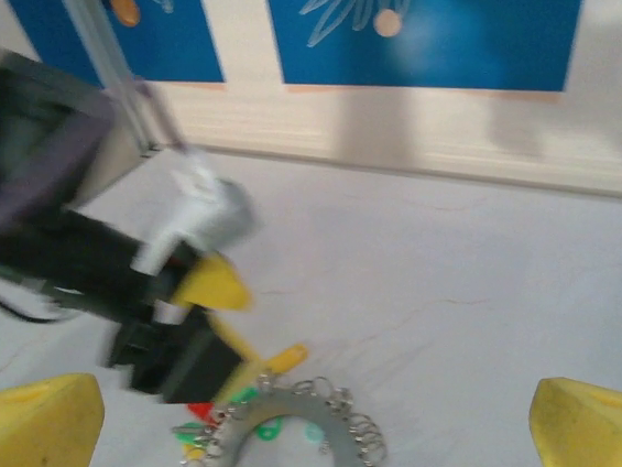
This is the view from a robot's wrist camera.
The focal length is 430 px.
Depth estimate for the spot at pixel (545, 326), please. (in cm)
43 cm, roughly.
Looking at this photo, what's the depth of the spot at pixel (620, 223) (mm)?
I'd say 527 mm.
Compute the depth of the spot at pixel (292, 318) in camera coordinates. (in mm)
It's about 494 mm away.
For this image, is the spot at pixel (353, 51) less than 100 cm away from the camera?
Yes
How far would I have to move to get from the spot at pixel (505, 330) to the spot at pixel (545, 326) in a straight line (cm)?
That's roughly 4 cm.
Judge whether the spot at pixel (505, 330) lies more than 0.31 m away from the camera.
Yes
